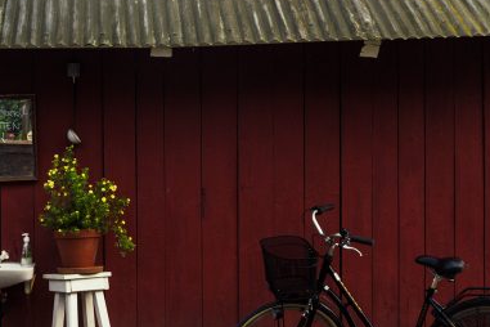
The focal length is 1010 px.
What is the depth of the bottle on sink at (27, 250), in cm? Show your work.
Edge pixels: (24, 232), (27, 264)
Physical size: about 22.4 cm
Size in the image = sqrt((27 - 24)^2 + (264 - 232)^2) = 32 px
Depth = focal length * physical size / size in the image = 1010 * 22.4 / 32 = 707.0 cm
